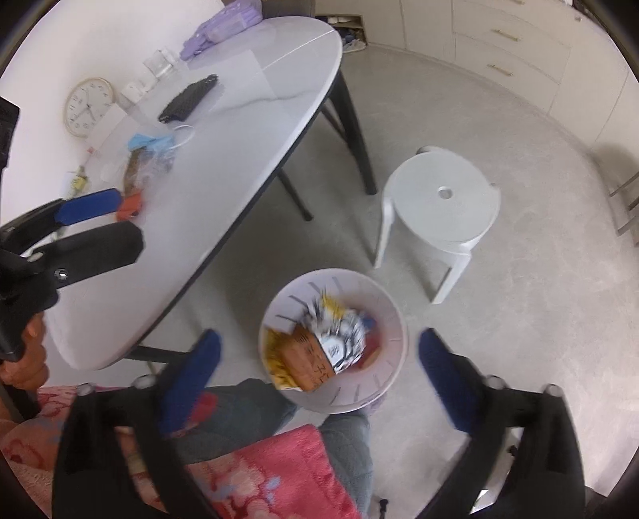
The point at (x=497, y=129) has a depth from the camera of 970 millimeters.
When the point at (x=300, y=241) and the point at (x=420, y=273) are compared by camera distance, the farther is the point at (x=300, y=241).
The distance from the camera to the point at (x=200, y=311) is 1082 millimeters.
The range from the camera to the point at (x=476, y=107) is 1051 millimeters.
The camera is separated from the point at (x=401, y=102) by 1191 millimeters.
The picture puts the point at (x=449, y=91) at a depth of 1138 millimeters.
